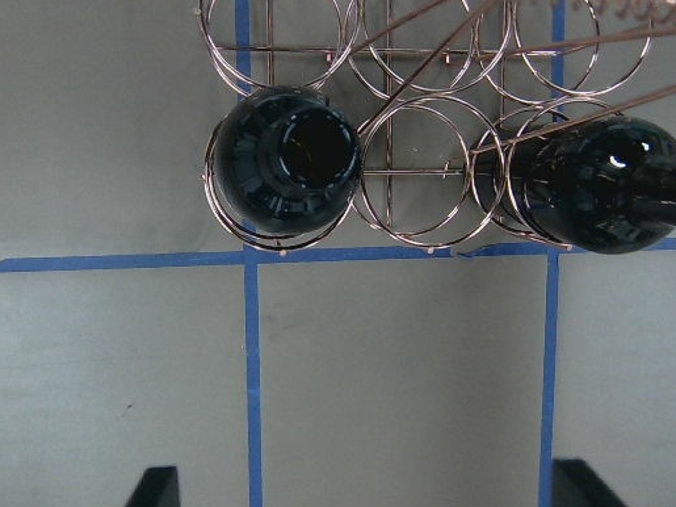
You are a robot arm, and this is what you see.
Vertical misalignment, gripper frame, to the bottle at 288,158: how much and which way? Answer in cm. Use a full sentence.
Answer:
Aligning the fingers with the bottle at 288,158, as seen in the wrist camera, takes a vertical move of 8.5 cm up.
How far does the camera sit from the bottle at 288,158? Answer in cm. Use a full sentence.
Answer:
The distance between the lens and the bottle at 288,158 is 19.4 cm.
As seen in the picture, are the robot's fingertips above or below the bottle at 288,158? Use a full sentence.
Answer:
The robot's fingertips appear below the bottle at 288,158 in the picture.
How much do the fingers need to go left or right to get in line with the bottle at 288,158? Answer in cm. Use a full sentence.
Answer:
The TCP must translate sideways to align with the bottle at 288,158, by 2.1 cm to the left.
